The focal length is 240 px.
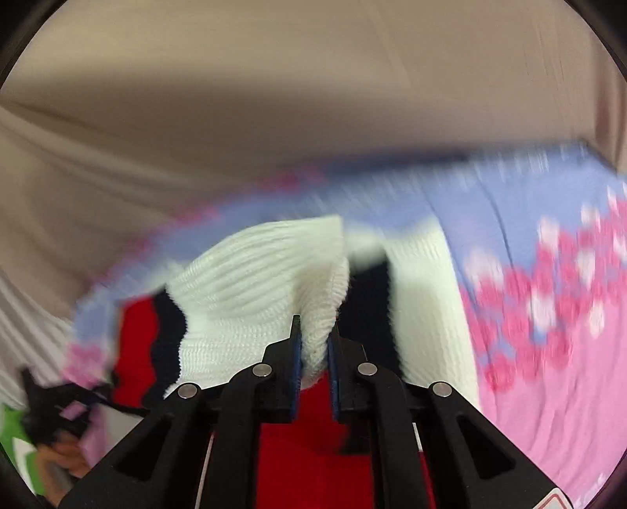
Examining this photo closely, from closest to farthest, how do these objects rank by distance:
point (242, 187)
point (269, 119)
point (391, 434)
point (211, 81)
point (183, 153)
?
point (391, 434), point (211, 81), point (269, 119), point (183, 153), point (242, 187)

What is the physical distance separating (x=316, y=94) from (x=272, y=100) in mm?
41

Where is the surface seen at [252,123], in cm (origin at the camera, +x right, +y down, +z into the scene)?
(-6.4, -14.4, 21.3)

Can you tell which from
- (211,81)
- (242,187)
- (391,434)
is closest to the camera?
(391,434)

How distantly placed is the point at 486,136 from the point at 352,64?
0.589ft

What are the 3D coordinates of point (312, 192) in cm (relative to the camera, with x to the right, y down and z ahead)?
(-0.3, -9.9, 32.6)

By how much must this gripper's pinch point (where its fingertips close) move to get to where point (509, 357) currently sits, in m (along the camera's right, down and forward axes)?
(0.154, 0.038, 0.007)

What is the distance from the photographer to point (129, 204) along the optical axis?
334 millimetres

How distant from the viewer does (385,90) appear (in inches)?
6.60

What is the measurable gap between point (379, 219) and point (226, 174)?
215mm

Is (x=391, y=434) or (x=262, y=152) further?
(x=262, y=152)

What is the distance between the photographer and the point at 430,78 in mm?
146

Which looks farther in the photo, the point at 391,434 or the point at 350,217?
the point at 350,217

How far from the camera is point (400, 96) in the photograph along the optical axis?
0.17 meters

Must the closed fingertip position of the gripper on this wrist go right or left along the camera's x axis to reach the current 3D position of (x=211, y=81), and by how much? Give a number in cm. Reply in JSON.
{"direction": "left", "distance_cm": 9.1}

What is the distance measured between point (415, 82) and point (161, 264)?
45.5 centimetres

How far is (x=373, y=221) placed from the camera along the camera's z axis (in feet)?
0.83

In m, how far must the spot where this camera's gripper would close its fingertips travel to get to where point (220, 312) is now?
0.09

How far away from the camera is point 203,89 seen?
161 millimetres

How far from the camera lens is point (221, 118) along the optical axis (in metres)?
0.20

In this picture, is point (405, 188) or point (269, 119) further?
point (405, 188)

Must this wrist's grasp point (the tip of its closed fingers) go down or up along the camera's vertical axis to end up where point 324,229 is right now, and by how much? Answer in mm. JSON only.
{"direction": "up", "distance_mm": 61}

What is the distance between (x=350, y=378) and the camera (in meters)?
0.07

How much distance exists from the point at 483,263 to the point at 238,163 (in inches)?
11.93

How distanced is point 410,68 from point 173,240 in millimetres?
448

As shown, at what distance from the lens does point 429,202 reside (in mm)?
234

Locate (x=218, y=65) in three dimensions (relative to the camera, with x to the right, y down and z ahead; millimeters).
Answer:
(-79, -164, 138)
